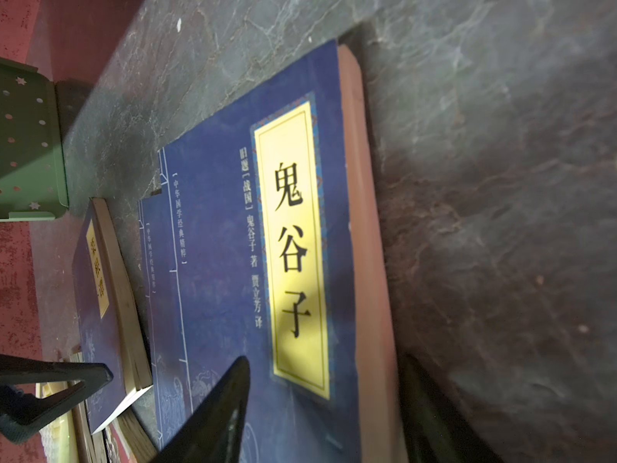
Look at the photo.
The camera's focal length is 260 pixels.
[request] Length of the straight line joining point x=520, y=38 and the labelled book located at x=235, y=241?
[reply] 4.6 inches
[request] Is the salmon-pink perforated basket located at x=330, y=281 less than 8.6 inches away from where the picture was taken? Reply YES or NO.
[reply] not in the image
